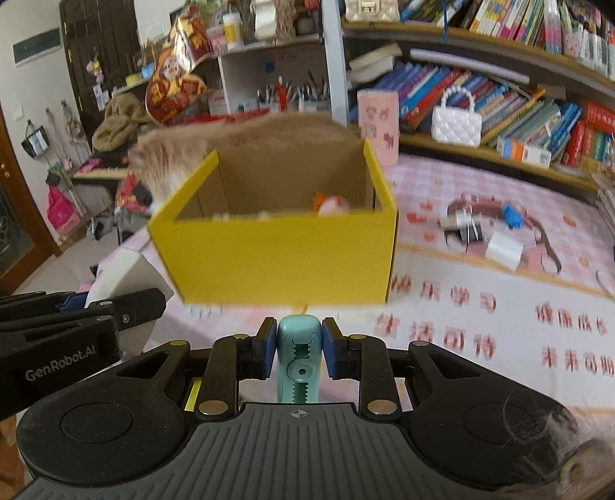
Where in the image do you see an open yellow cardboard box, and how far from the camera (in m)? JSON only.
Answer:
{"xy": [276, 261], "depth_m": 0.271}

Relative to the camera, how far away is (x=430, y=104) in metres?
0.591

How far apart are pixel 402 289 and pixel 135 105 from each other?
4.303ft

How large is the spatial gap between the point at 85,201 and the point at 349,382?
266.0 cm

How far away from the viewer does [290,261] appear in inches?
10.60

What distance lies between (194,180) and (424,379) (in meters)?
0.354

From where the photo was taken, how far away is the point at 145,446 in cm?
4.0

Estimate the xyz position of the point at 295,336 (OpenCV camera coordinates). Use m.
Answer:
(-0.001, 0.033, 0.117)

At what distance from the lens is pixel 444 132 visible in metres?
0.565

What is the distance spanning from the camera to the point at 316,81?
0.848 meters

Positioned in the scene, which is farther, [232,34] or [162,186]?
[232,34]

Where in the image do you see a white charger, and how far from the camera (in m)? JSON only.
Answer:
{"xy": [503, 250], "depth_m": 0.307}

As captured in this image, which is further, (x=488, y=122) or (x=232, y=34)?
(x=232, y=34)

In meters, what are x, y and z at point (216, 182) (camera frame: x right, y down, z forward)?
(-0.126, -0.115, 0.424)

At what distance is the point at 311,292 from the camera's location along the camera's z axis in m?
0.295

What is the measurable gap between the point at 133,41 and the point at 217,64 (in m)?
0.867

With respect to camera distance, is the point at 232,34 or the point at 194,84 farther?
the point at 194,84

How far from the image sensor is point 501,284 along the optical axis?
296mm

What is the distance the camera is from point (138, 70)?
1111 mm
